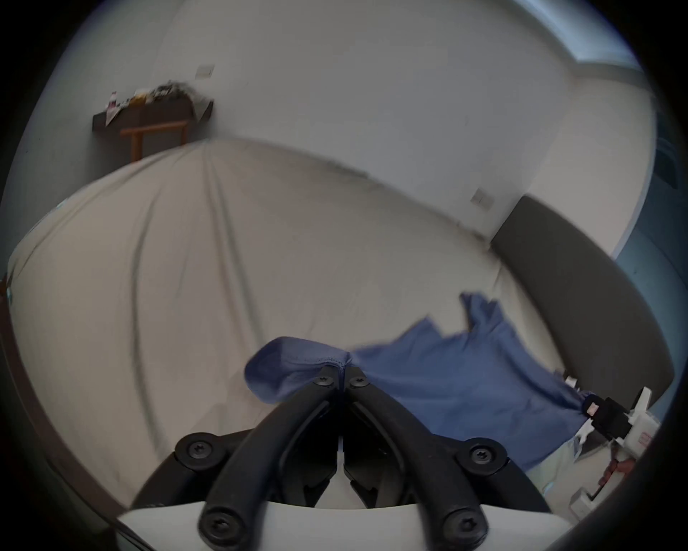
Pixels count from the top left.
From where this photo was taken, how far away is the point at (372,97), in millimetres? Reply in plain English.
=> The point at (372,97) lies at roughly 871 mm from the camera.
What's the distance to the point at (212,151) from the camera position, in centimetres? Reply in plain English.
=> The distance from the camera to the point at (212,151) is 69.7 cm.
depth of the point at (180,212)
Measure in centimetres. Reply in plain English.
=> The point at (180,212) lies at roughly 34.6 cm from the camera.
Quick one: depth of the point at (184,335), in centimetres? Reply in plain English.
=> The camera is separated from the point at (184,335) by 19.9 cm.
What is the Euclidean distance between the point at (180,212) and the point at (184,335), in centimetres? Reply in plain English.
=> The estimated distance from the point at (184,335) to the point at (180,212) is 31.0 cm.
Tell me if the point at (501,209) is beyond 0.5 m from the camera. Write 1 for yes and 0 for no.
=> 1
